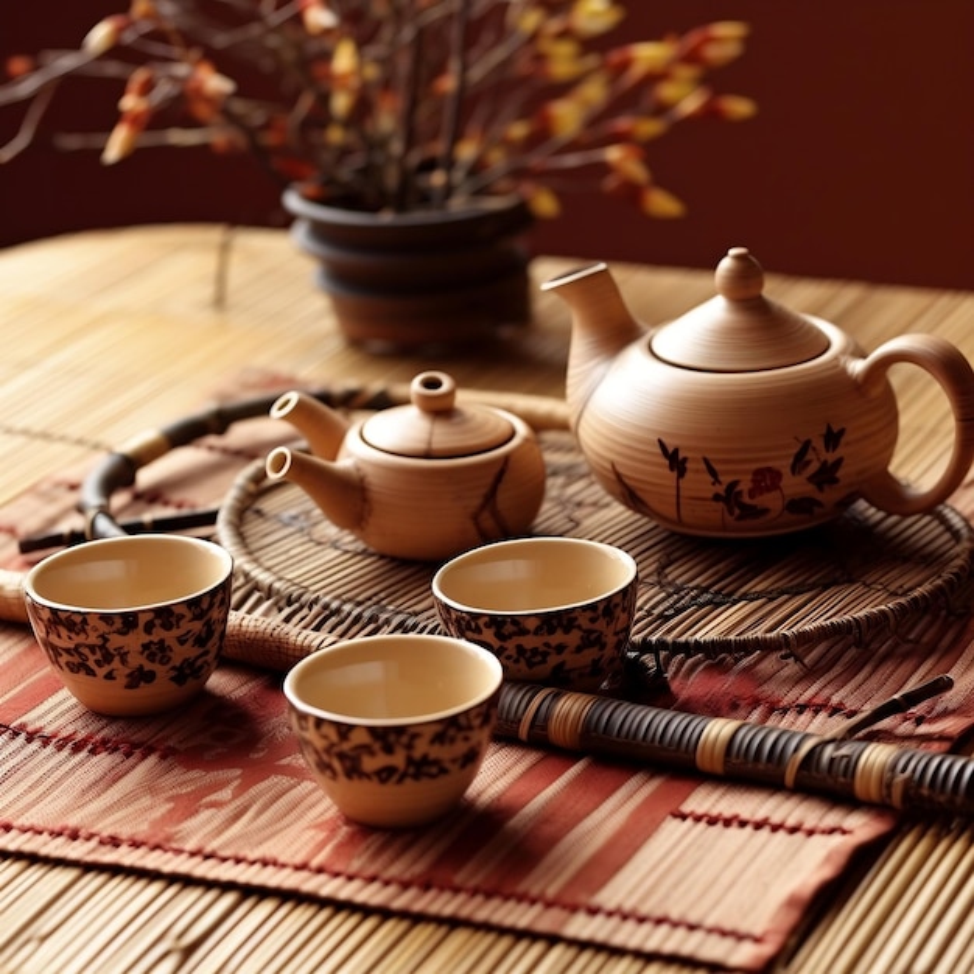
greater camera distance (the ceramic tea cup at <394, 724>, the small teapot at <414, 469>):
The small teapot
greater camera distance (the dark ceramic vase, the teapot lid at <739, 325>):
The dark ceramic vase
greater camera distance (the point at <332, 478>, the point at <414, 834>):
The point at <332, 478>
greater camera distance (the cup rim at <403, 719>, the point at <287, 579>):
The point at <287, 579>
